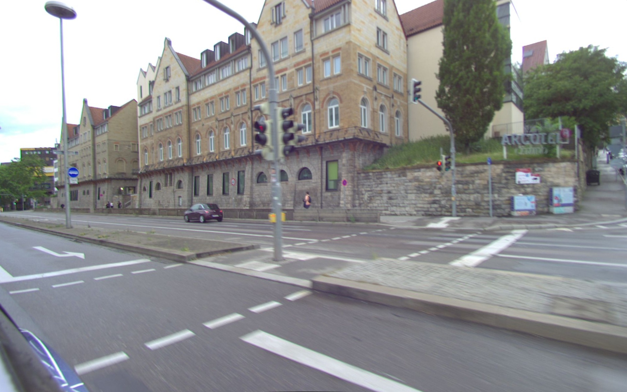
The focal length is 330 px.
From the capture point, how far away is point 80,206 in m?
67.9

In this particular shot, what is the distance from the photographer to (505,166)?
17879mm

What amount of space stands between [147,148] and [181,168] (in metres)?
12.1

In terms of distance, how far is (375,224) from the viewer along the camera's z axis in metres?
17.8

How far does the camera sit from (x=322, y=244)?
1074 centimetres

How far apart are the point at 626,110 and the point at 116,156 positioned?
7445 centimetres

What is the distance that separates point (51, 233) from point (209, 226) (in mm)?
8174

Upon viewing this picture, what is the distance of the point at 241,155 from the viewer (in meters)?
32.6

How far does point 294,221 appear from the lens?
22042 millimetres

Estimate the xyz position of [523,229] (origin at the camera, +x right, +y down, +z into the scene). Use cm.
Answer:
(930, 143, 1409)

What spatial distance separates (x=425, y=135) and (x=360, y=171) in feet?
36.1

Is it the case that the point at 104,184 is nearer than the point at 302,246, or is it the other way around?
the point at 302,246

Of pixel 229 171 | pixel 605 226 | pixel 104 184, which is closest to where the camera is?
pixel 605 226

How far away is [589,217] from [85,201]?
3061 inches

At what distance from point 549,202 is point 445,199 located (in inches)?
209

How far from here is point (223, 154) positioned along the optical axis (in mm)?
34867

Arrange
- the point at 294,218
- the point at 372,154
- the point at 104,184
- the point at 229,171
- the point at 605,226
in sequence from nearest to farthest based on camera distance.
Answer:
the point at 605,226 → the point at 294,218 → the point at 372,154 → the point at 229,171 → the point at 104,184

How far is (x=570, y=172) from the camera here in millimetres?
17979

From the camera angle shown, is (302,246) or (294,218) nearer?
(302,246)

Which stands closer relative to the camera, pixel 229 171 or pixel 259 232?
pixel 259 232

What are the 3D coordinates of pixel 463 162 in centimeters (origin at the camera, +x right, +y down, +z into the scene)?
(895, -180, 1878)

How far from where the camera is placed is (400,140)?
29.9 m

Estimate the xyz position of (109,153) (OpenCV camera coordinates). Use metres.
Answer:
(-36.41, -7.42, 59.46)
